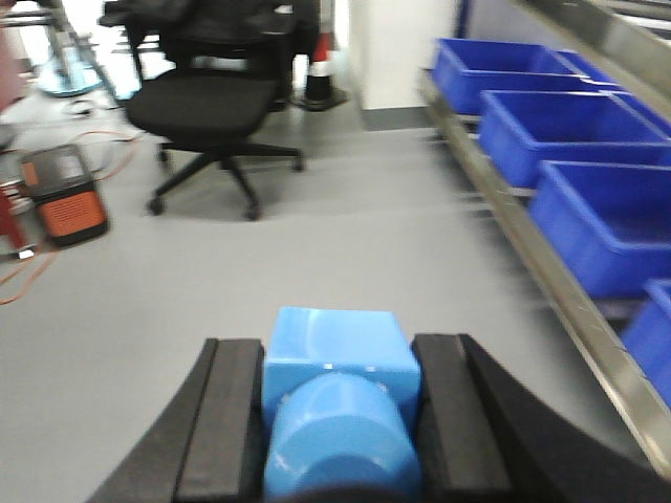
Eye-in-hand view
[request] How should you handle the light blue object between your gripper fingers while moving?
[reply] Keep a steady, even grip on it and move smoothly so it doesn't slip out.
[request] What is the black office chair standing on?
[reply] The grey floor
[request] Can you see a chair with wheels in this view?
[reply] Yes, there is a black chair with wheels in the background.
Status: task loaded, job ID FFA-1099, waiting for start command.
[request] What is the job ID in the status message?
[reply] FFA-1099
[request] Tell me the distance between the spot at (311, 172) and the light blue block at (338, 340). A rough figure will do. Say it as you would aloud.
[reply] Two hundred eleven centimetres
